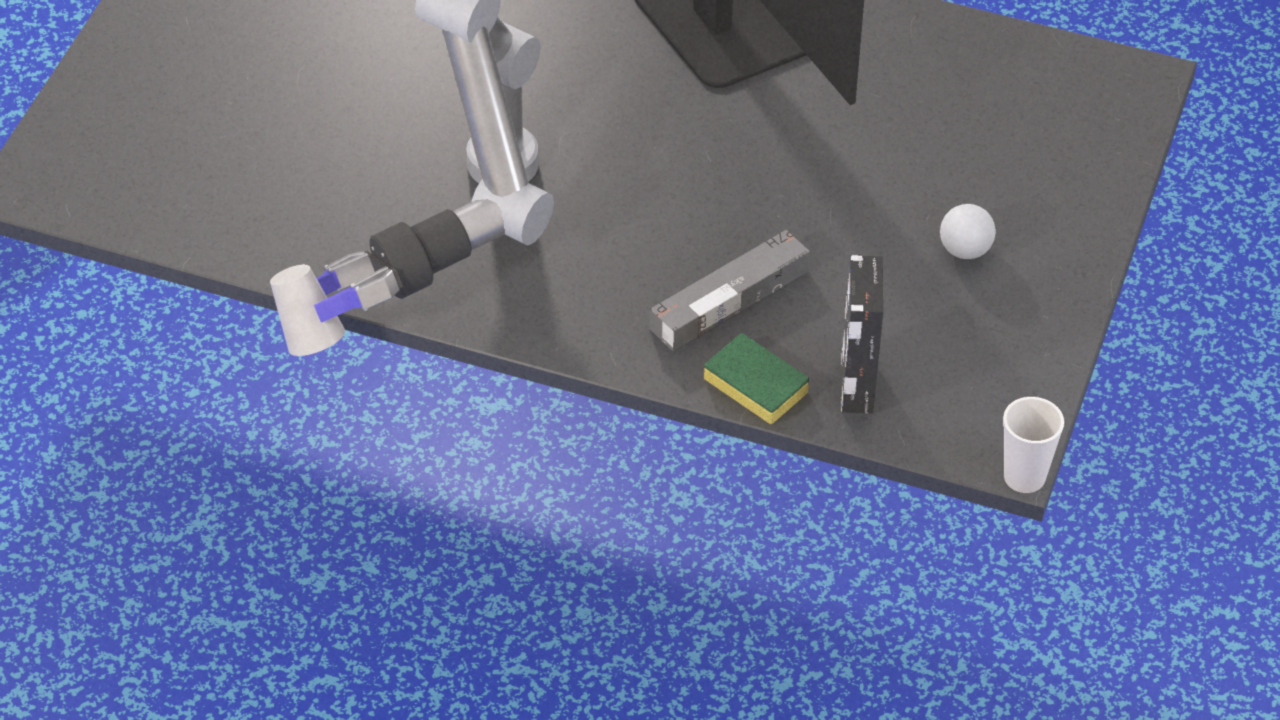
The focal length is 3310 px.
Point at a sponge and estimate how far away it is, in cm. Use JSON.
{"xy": [756, 378], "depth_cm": 386.8}
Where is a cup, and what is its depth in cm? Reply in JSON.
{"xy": [1030, 442], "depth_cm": 371.1}
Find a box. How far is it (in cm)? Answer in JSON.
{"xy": [862, 334], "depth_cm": 376.4}
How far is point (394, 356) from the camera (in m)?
4.913
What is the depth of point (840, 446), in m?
3.837
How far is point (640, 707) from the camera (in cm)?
450.7
